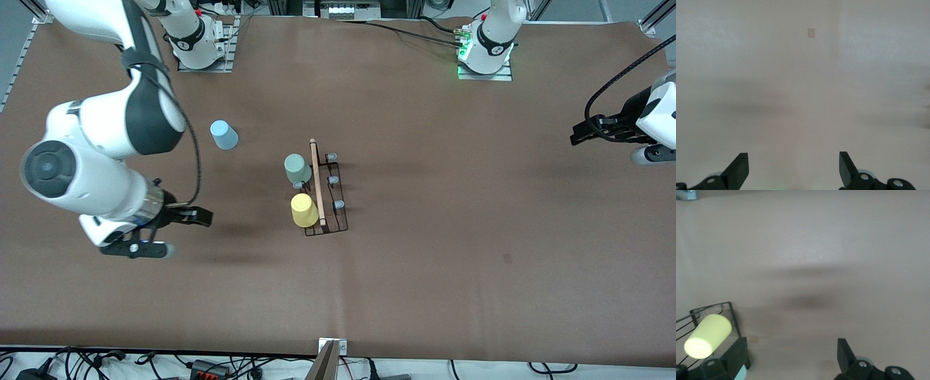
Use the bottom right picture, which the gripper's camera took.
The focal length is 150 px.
camera depth of the yellow cup located at 708,335 = 33.1 cm
L/R offset to the yellow cup located at 708,335 = left by 19.7 cm
